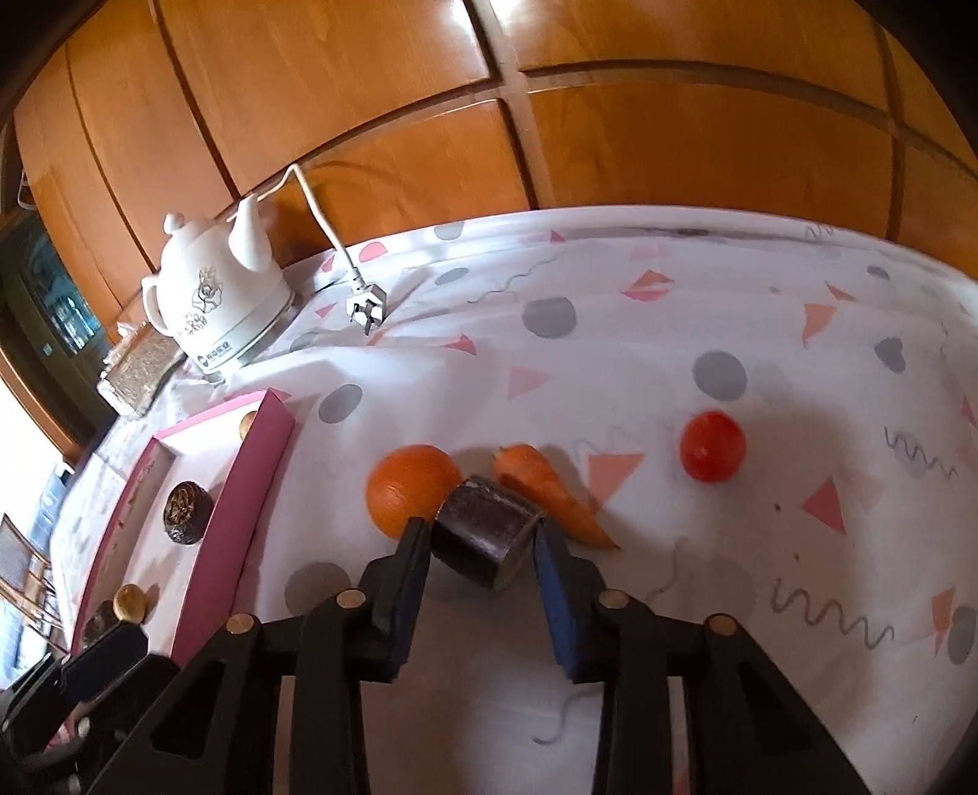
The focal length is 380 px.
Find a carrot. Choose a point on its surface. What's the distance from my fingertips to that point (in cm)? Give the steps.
Where the fingertips would meet: pixel (483, 530), depth ≈ 12.9 cm
Carrot: pixel (551, 493), depth ≈ 13.5 cm
Forward = object depth − fingertip depth = 13.5 − 12.9 = 0.6 cm
Right of the fingertips ≈ 2.5 cm
Down from the fingertips ≈ -1.2 cm
Total distance = √(forward² + right² + down²) = √(0.6² + 2.5² + (-1.2)²) = 2.8 cm
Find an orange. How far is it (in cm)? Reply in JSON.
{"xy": [411, 487], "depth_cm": 12.8}
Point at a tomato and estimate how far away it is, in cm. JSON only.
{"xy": [713, 454], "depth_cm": 12.3}
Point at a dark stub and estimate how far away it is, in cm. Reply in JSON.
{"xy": [486, 531], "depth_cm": 11.1}
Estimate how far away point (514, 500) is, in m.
0.120
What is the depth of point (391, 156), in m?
0.295
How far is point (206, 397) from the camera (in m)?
0.318
